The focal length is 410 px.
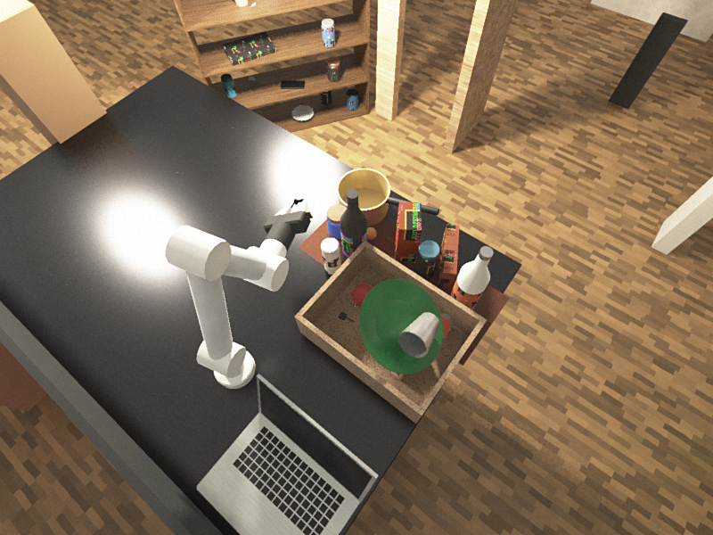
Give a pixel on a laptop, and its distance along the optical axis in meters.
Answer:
[286, 474], 0.994 meters

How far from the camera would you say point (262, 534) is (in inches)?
36.89

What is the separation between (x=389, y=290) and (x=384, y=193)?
0.441 meters

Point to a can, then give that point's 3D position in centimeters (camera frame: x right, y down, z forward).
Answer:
(331, 255), at (-7.2, -3.4, 116.6)

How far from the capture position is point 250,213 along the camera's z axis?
54.86 inches

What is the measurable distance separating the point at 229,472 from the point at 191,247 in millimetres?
595

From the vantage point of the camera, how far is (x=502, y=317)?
6.409 ft

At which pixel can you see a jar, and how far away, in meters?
(427, 259), 1.143 meters

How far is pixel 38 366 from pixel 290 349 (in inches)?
23.80

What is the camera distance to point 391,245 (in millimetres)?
1319

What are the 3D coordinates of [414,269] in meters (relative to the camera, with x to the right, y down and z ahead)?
(0.176, 0.007, 1.238)

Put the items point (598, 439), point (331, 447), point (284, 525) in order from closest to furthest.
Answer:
point (331, 447), point (284, 525), point (598, 439)

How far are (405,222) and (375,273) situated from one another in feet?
0.655

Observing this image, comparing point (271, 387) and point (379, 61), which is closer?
point (271, 387)

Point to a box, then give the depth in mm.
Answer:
(449, 256), 1189 mm

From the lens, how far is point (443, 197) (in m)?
2.309

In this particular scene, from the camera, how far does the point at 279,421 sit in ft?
3.282

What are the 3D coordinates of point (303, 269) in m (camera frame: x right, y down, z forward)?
(-0.165, 0.007, 1.284)

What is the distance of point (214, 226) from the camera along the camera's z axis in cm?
137.1

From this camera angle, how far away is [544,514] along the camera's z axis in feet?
5.134

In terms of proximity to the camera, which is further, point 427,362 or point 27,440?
point 27,440
